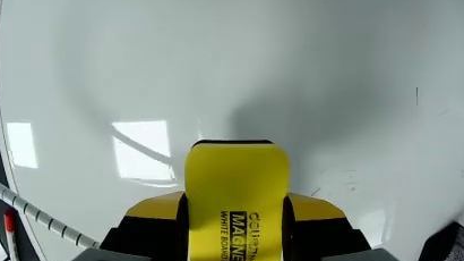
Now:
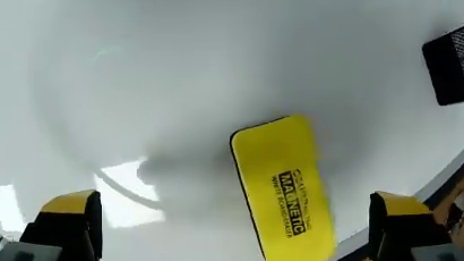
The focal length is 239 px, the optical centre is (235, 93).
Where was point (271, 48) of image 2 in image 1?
hidden
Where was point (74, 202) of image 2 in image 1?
on the gripper
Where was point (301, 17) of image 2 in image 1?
hidden
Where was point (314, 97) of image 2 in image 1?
out of view
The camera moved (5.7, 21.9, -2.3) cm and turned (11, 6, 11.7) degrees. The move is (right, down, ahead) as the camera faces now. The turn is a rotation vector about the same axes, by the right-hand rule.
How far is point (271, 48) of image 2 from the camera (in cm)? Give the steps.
Match in image 1: hidden, so can't triangulate
Estimated depth ≈ 17.7 cm
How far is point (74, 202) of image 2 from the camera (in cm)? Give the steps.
Match in image 1: it moves with the camera, so can't triangulate
Estimated depth ≈ 7.0 cm
